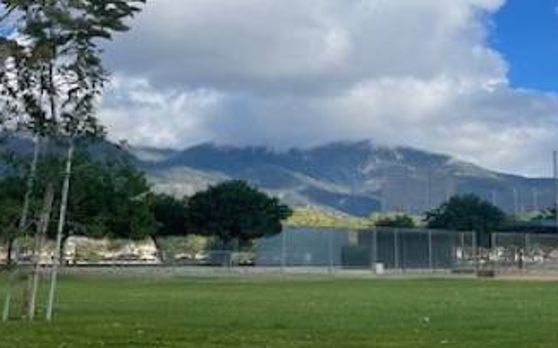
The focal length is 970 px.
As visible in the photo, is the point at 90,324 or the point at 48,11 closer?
the point at 48,11

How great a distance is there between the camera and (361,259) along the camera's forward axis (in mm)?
72977

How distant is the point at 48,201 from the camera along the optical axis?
19.0m

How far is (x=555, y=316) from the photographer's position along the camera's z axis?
2163 cm

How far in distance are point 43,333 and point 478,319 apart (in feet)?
30.1

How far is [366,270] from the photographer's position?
71150mm

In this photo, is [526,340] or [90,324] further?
[90,324]

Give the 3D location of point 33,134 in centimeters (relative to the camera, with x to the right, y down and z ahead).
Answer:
(-489, -80, 1919)

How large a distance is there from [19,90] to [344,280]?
35977mm

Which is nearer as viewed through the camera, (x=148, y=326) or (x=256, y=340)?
(x=256, y=340)

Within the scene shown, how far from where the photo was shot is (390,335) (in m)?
16.1

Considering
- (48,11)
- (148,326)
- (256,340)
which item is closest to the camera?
(48,11)

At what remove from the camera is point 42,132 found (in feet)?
62.4

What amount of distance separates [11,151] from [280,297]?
46.3 ft

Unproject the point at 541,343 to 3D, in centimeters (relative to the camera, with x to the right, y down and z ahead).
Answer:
(384, 247, 1450)

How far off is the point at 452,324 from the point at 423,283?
29780 millimetres

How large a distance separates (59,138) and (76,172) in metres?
0.99

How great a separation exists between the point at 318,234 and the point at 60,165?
185ft

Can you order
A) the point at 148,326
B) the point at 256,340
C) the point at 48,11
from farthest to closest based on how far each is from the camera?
the point at 148,326 > the point at 256,340 > the point at 48,11

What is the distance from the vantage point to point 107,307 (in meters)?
24.9

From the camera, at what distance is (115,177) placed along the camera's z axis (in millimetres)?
19921

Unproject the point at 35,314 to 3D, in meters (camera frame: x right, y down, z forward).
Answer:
(-5.25, 3.00, 21.09)

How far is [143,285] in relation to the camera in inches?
1716
